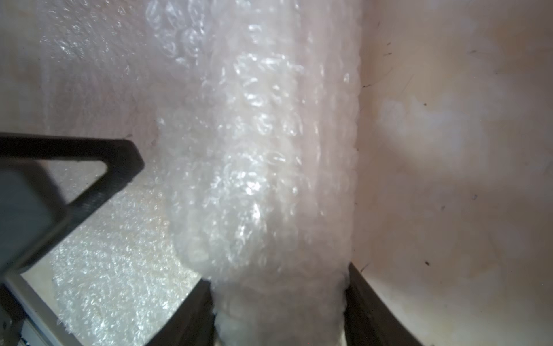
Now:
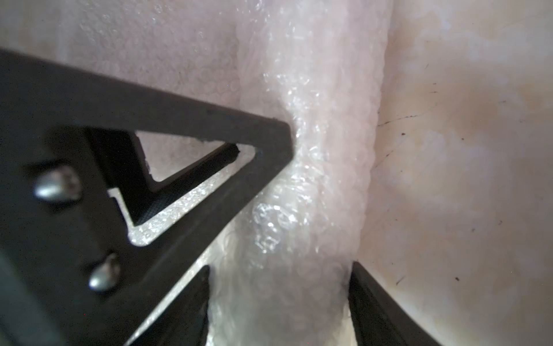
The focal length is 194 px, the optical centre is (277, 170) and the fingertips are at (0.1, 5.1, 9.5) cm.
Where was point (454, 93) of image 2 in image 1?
[412, 51]
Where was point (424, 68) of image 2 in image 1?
[376, 26]
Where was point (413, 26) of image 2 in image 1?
out of view
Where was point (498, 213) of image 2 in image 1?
[471, 186]
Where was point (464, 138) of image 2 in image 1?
[426, 103]
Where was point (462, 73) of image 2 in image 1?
[420, 25]
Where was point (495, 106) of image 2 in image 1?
[463, 58]
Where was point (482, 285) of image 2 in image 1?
[455, 269]
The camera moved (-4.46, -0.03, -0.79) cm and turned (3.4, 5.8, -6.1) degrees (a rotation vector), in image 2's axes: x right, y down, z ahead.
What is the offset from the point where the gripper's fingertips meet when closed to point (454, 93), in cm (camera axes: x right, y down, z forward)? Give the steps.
In image 1: (412, 51)
Lens distortion: small
Corrected for the turn = (412, 51) rotated by (-3.4, -5.8, 6.1) degrees = (391, 86)
Shift in x = 391 - 454 = -63 px
Pixels from centre = 391 - 277 = 114 px
Depth = (focal length * move right - pixels from centre * move ahead) / shift = (194 * (-4.46) - 114 * (-0.79)) / (-63) = (-865.24 - (-90.06)) / (-63) = -775.18 / (-63) = 12.3 cm
Right of the camera: about 11.3 cm
Down from the camera: about -4.6 cm
Offset = (right, down, depth) - fingertips = (11.3, -4.6, 12.3) - (0.1, 5.1, 9.5) = (11.2, -9.7, 2.8) cm
Would closing now pinch that exact spot? no
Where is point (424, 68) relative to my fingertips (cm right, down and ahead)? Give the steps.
In image 1: (376, 26)
Lens distortion: small
Corrected for the turn = (376, 26) rotated by (-3.4, -5.8, 6.1) degrees = (362, 58)
Shift in x = 362 - 424 = -62 px
Pixels from centre = 362 - 277 = 85 px
Depth = (focal length * move right - pixels from centre * move ahead) / shift = (194 * (-4.46) - 85 * (-0.79)) / (-62) = (-865.24 - (-67.15)) / (-62) = -798.09 / (-62) = 12.9 cm
Right of the camera: about 9.8 cm
Down from the camera: about -6.4 cm
Offset = (right, down, depth) - fingertips = (9.8, -6.4, 12.9) - (0.1, 5.1, 9.5) = (9.7, -11.5, 3.4) cm
Would closing now pinch that exact spot? no
